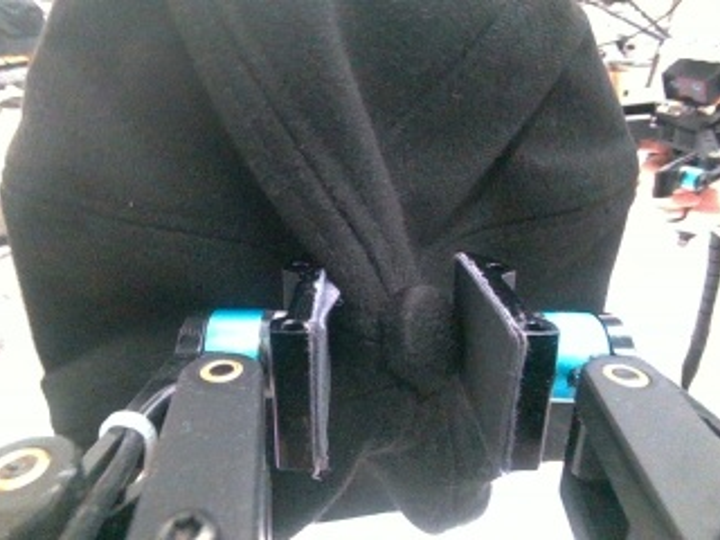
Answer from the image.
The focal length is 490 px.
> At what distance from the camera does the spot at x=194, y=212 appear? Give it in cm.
13.3 cm
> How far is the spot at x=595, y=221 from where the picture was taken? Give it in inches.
7.0 in
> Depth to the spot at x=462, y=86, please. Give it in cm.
15.7 cm
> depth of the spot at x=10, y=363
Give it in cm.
141.2 cm
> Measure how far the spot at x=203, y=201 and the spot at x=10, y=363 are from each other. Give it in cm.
164.7 cm
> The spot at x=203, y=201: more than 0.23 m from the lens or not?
no
